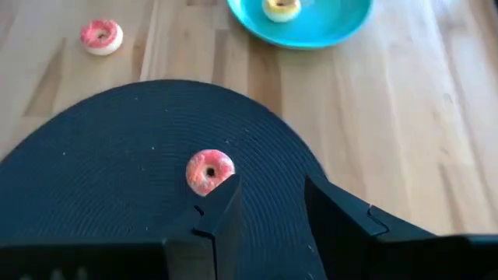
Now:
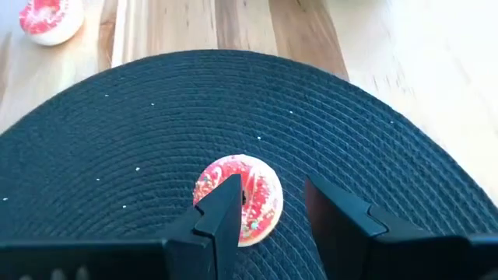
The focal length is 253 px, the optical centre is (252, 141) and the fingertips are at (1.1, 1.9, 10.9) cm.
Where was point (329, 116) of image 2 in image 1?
[266, 135]
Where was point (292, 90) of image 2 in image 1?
[249, 117]
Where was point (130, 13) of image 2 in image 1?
[155, 45]
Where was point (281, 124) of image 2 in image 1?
[240, 136]
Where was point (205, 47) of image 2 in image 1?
[203, 79]
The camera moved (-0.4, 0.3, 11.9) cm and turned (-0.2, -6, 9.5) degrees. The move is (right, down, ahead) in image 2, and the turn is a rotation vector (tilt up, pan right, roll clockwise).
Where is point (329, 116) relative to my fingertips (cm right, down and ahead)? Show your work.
In image 1: (266, 135)
Lens distortion: small
Without the rotation = (266, 135) rotated by (0.2, 6, -9.5) degrees = (291, 130)
Shift in x = 291 - 329 = -38 px
Pixels from centre = 291 - 252 = 39 px
Depth = (focal length × move right - pixels from centre × move ahead) / shift = (253 × (-0.4) - 39 × 11.9) / (-38) = (-101.2 - 464.1) / (-38) = -565.3 / (-38) = 14.9 cm
Right of the camera = (x - centre x) × depth / focal length = (329 - 252) × 14.9 / 253 = 4.5 cm
Down from the camera = (y - centre y) × depth / focal length = (116 - 141) × 14.9 / 253 = -1.5 cm
Offset = (right, down, depth) - fingertips = (4.5, -1.5, 14.9) - (1.1, 1.9, 10.9) = (3.4, -3.4, 4.0) cm
If I closed now, would that point be between the fingertips? no
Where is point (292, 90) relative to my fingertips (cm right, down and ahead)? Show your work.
In image 1: (249, 117)
Lens distortion: small
Without the rotation = (249, 117) rotated by (0.2, 6, -9.5) degrees = (271, 115)
Shift in y = 115 - 90 = 25 px
Pixels from centre = 115 - 141 = -26 px
Depth = (focal length × move down - pixels from centre × move ahead) / shift = (253 × 0.3 - (-26) × 11.9) / 25 = (75.9 - (-309.4)) / 25 = 385.3 / 25 = 15.4 cm
Right of the camera = (x - centre x) × depth / focal length = (292 - 252) × 15.4 / 253 = 2.4 cm
Down from the camera = (y - centre y) × depth / focal length = (90 - 141) × 15.4 / 253 = -3.1 cm
Offset = (right, down, depth) - fingertips = (2.4, -3.1, 15.4) - (1.1, 1.9, 10.9) = (1.3, -5.0, 4.5) cm
If I closed now, would that point be between the fingertips? no
